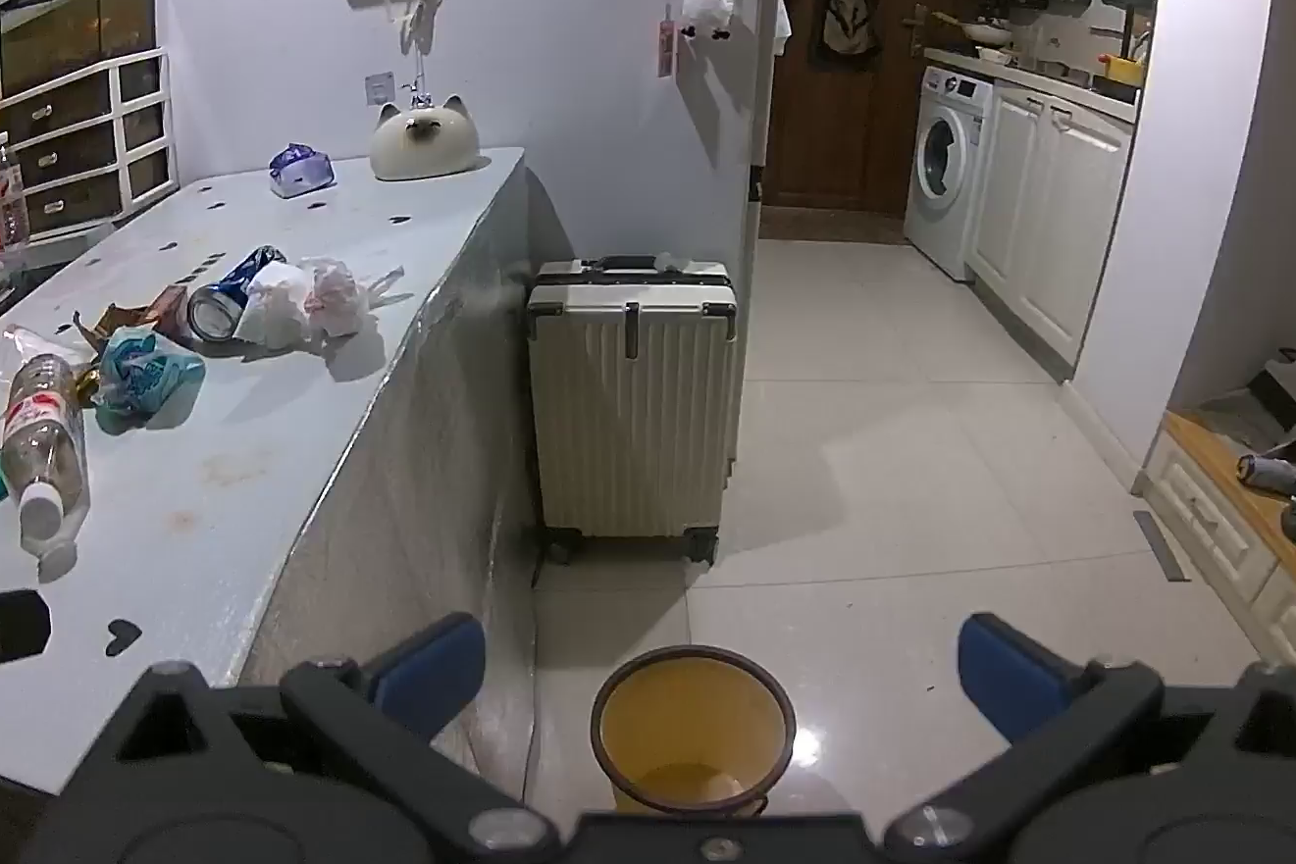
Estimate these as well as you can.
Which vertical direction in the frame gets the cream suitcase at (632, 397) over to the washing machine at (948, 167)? up
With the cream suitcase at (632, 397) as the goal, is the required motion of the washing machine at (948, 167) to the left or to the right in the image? left
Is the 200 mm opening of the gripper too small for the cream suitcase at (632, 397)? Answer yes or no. Yes.
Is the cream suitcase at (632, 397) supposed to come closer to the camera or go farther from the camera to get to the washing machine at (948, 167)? farther
